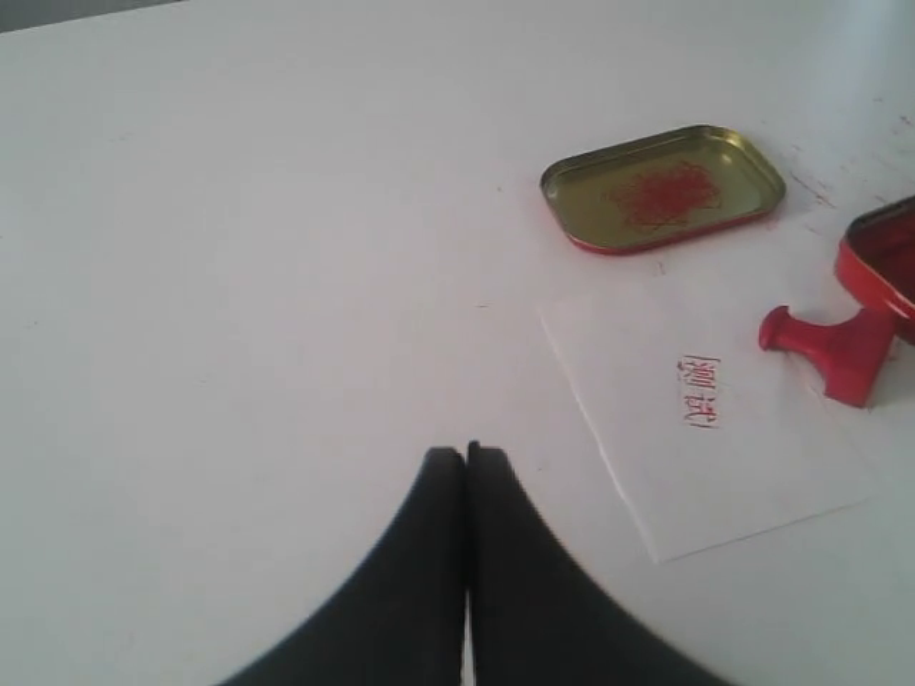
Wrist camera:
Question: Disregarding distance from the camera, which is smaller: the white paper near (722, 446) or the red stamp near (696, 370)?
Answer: red stamp

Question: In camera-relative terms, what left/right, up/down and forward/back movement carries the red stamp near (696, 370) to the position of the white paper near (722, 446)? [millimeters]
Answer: right: 1, down: 30, back: 28

